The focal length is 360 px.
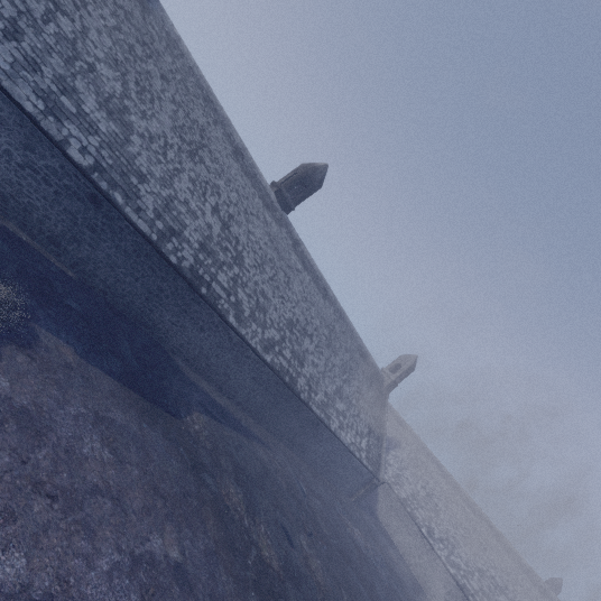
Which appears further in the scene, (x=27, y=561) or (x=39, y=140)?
(x=39, y=140)

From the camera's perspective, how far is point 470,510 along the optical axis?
132 feet

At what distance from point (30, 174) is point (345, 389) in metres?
23.3

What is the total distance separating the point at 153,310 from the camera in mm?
15258

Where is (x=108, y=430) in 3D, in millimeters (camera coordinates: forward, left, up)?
(9235, 4811, -3206)

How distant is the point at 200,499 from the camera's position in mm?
10919

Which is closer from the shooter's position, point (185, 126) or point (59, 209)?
point (59, 209)

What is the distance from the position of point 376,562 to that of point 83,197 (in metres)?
27.4

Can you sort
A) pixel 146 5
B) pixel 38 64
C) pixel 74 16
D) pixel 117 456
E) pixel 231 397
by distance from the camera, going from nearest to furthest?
1. pixel 117 456
2. pixel 38 64
3. pixel 74 16
4. pixel 146 5
5. pixel 231 397

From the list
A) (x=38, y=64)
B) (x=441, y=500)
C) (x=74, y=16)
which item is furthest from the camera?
(x=441, y=500)

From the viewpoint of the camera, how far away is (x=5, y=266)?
32.1ft

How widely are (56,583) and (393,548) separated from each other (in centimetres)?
3545

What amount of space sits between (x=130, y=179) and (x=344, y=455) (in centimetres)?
2404

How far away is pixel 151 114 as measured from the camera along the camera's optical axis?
14091 mm

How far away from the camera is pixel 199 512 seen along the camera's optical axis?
34.2ft

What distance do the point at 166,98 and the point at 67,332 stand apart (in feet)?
35.0

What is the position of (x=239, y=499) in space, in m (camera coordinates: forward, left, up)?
(13.16, 2.16, -6.97)

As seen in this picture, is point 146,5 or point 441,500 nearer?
point 146,5

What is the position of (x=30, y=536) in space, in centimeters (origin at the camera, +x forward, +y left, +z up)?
(592, 424, -369)

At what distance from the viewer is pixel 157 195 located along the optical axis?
46.0ft

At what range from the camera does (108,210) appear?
1258cm

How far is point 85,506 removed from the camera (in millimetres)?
7200

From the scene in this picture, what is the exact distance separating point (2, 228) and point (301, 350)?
51.9ft
